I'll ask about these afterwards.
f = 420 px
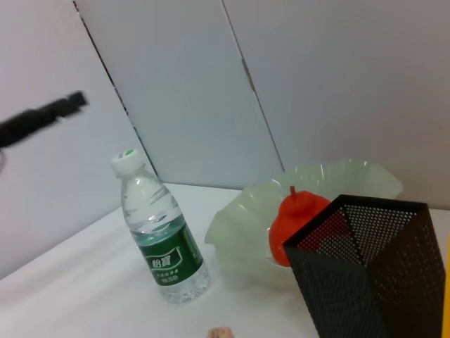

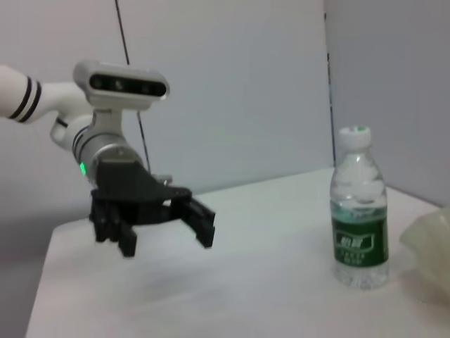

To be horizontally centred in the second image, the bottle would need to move left.
